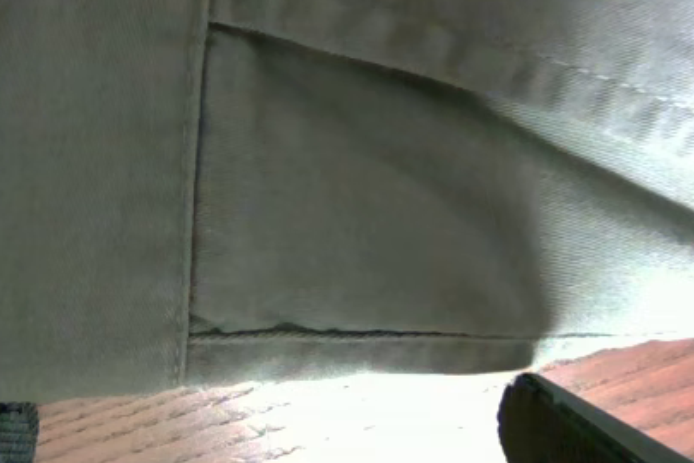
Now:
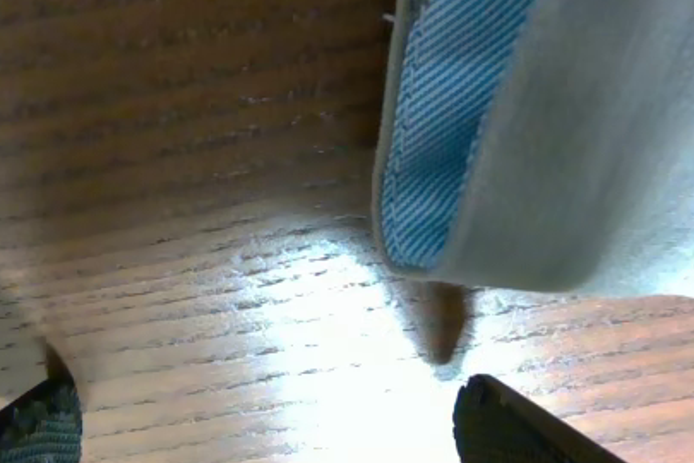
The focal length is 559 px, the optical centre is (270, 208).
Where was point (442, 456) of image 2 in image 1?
out of view
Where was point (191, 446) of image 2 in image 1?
out of view
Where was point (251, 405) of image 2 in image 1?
out of view
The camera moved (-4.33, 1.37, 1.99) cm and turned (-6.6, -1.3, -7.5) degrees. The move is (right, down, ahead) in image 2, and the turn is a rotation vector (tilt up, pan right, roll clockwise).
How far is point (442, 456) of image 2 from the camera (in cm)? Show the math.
Same point in image 1: out of view, so can't triangulate
Depth by eye ≈ 11.3 cm
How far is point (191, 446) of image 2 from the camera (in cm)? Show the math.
Same point in image 1: out of view, so can't triangulate
Depth by eye ≈ 10.5 cm
